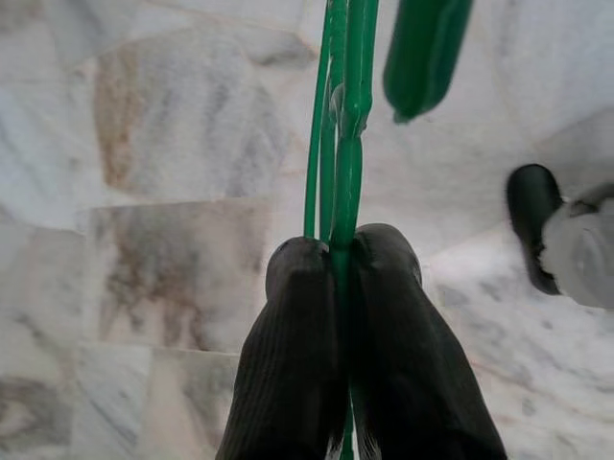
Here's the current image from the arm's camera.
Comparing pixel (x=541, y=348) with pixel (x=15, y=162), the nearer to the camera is pixel (x=541, y=348).
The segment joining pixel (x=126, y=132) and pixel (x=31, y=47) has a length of 12.1 in.
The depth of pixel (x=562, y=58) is 21.8 in.
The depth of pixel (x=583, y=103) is 21.9 in.
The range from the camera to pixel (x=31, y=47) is 33.6 in.
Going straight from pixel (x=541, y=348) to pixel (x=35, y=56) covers 45.4 in.
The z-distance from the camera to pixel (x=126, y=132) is 32.0 in.
